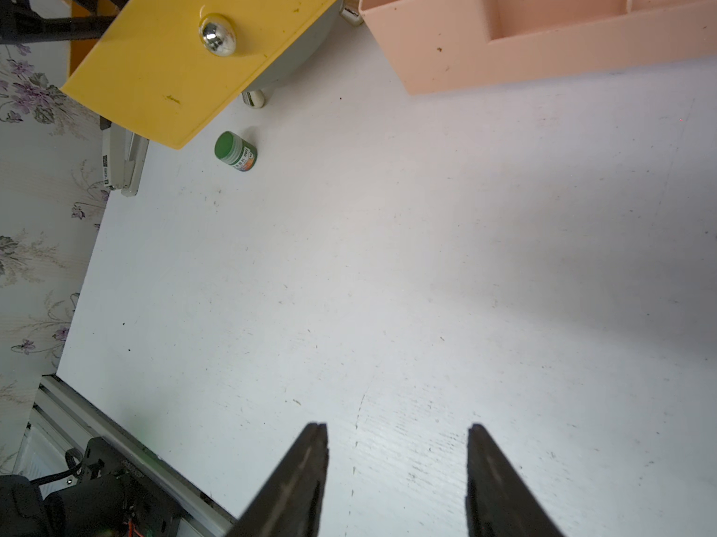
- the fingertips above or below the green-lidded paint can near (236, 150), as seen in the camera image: Below
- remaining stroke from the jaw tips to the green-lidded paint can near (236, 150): 12.3 in
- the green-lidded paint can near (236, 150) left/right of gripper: Left
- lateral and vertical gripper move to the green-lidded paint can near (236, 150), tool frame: Left: 7.0 in; up: 1.3 in
